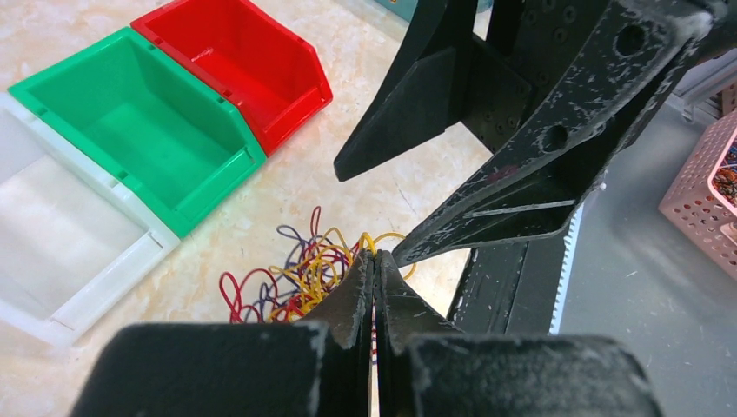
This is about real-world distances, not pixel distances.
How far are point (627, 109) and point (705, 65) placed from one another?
2.564ft

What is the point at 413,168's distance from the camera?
489 mm

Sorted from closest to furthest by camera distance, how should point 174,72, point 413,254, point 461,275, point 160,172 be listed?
point 413,254
point 174,72
point 160,172
point 461,275

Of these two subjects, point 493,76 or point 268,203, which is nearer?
point 493,76

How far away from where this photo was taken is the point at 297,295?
381 millimetres

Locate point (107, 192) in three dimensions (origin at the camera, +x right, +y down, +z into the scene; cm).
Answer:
(-22.6, -1.4, 31.4)

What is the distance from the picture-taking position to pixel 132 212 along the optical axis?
0.314 meters

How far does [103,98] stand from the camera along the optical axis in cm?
38.8

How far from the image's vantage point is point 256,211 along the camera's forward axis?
1.349 ft

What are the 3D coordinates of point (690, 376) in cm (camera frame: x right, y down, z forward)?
(40.0, 21.3, 47.0)

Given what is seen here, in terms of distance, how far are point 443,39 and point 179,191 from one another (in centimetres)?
33.5

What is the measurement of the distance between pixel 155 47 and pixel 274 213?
0.202m

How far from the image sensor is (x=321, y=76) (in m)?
0.439

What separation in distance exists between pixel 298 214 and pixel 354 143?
257 millimetres

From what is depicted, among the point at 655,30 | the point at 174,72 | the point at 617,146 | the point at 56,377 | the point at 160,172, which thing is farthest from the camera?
the point at 160,172

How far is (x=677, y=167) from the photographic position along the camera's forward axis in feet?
2.064

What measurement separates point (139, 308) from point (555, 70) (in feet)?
1.252

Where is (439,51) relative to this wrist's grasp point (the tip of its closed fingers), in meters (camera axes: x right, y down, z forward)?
(0.029, -0.089, 0.016)

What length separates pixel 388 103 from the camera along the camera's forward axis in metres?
0.172

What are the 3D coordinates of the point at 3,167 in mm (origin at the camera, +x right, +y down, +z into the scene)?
(-342, -38, 343)

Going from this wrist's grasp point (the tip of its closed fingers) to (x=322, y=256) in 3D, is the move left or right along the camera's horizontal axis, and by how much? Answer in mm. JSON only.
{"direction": "left", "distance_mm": 55}

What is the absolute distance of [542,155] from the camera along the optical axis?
0.124 m

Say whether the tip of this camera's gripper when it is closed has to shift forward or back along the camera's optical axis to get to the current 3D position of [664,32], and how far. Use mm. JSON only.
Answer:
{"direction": "back", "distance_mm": 56}

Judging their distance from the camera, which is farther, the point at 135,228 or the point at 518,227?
the point at 135,228

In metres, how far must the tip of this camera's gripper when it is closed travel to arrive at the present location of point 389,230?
0.297

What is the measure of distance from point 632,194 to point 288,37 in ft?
1.794

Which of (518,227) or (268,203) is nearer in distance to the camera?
(518,227)
